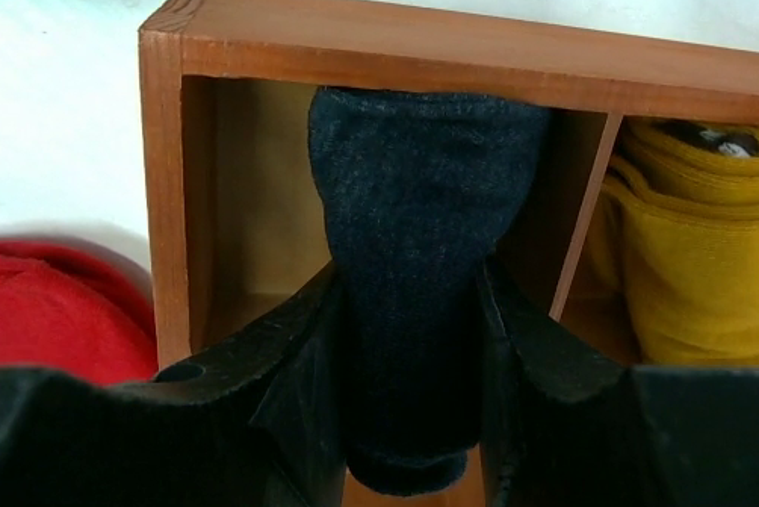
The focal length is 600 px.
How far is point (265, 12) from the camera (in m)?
0.116
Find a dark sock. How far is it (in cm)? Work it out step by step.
Position in the image: (422, 174)
Endpoints: (351, 469), (434, 94)
Size in the image = √((434 − 351)² + (469 − 94)²) = 384 px
Physical size ≈ 7.0 cm
Distance from the camera = focal length × physical size ÷ size in the image = 600 × 7.0 ÷ 384 = 10.9 cm
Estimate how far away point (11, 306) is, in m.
0.149
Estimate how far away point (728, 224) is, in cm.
12.3
